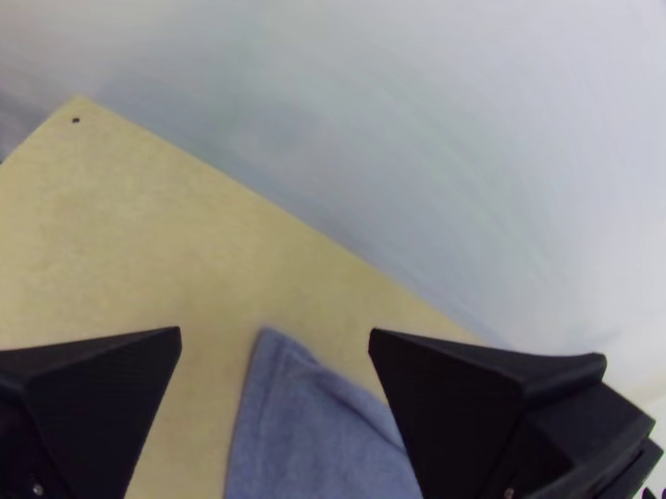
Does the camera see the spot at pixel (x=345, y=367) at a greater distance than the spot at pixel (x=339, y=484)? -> yes
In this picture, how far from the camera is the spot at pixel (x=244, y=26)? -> 20.2 cm
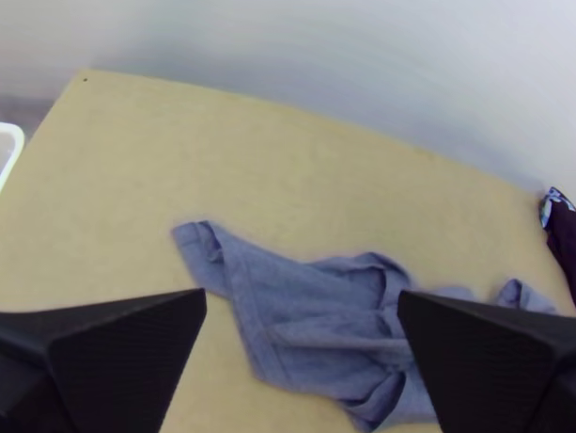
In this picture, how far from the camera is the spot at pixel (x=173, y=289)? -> 29.9 cm
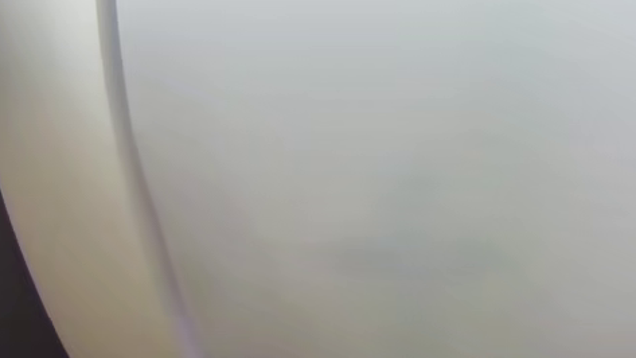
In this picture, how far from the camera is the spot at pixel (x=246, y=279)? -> 68.5 cm
